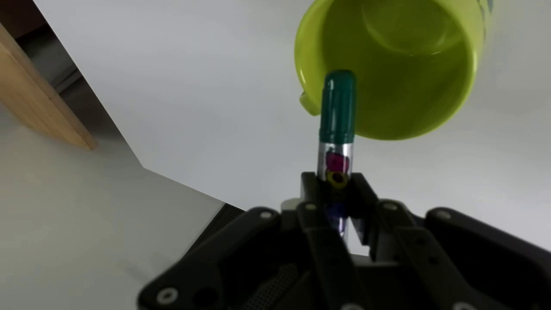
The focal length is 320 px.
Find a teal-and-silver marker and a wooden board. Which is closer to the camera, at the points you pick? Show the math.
Teal-and-silver marker: pixel (337, 123), depth ≈ 15.4 cm
Wooden board: pixel (29, 97), depth ≈ 103.8 cm
Depths: 15.4 < 103.8
Answer: teal-and-silver marker
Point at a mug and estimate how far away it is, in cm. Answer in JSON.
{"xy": [406, 42], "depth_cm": 21.8}
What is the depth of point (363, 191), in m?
0.145
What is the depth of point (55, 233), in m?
0.970
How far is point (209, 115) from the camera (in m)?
0.437
